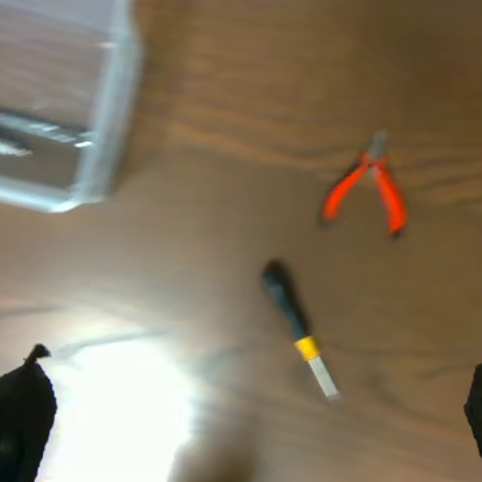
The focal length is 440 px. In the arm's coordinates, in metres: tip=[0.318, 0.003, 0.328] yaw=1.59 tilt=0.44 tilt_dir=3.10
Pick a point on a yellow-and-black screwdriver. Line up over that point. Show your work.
Yellow-and-black screwdriver: pixel (277, 280)
Spot straight below the gripper: (248, 277)
Error right in the image ≈ 0.028 m
Error up in the image ≈ -0.003 m
Image right, in the arm's axes = (cos(yaw), sin(yaw)) = (cos(1.59), sin(1.59)) = (-0.019, 1.000)
Image up, in the arm's axes = (-sin(yaw), cos(yaw)) = (-1.000, -0.019)
Move = error right × image right + error up × image up = 0.028 × (-0.019, 1.000) + (-0.003) × (-1.000, -0.019) = (0.002, 0.028) m
Target = tip + move = (0.318, 0.003) + (0.002, 0.028) = (0.320, 0.031) m
Distance to move = √(0.002² + 0.028²) = 0.028 m
Lined up before moving (within 0.02 m)? 0.028 ≥ 0.02, so no
